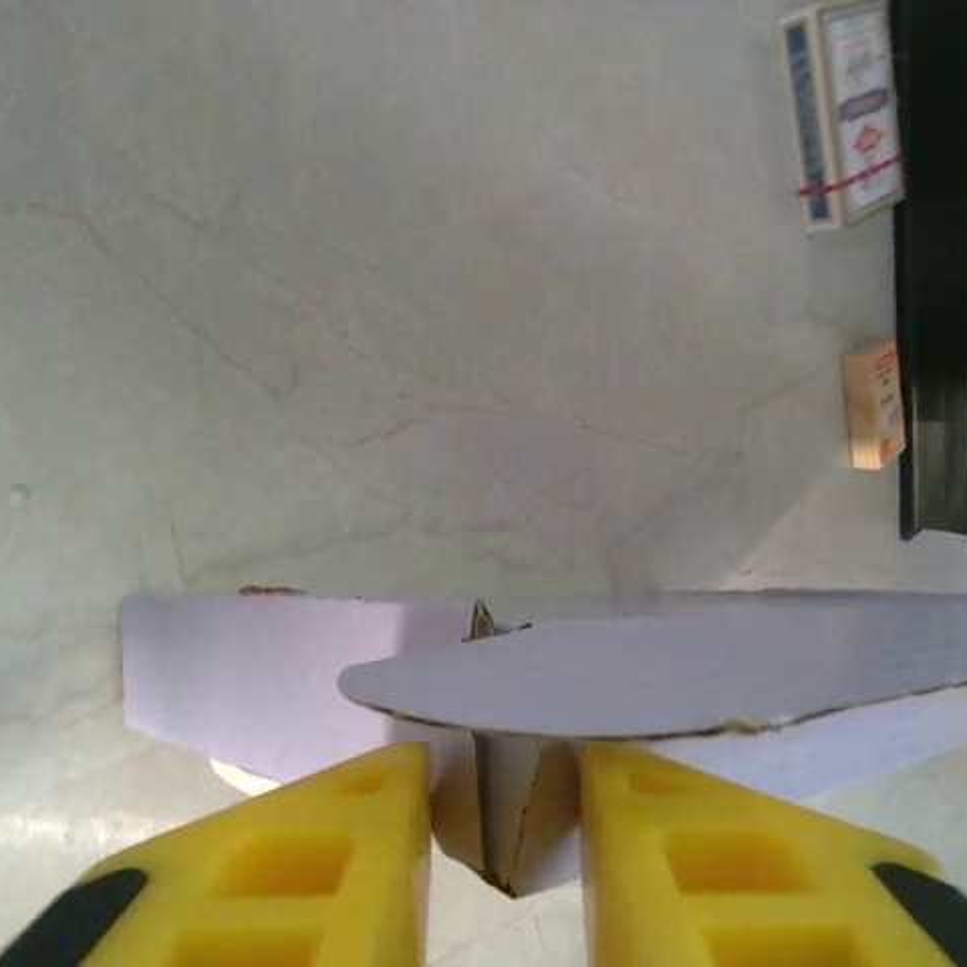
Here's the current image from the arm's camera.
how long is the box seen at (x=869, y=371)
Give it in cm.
6.2
